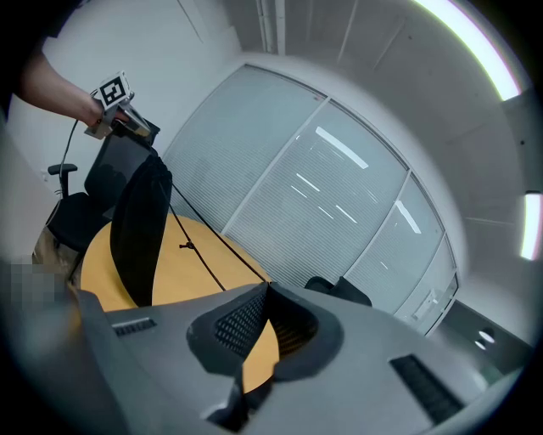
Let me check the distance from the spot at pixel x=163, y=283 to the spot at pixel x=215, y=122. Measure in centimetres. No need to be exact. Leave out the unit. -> 133
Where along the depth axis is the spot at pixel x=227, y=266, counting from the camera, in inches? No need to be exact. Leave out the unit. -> 27
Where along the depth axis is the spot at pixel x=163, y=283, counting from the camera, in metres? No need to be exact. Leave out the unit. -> 0.33
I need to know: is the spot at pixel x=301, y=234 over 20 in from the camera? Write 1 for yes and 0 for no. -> 1
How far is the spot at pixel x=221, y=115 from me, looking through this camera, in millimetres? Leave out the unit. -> 983
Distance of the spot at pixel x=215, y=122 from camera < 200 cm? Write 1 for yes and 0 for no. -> 1
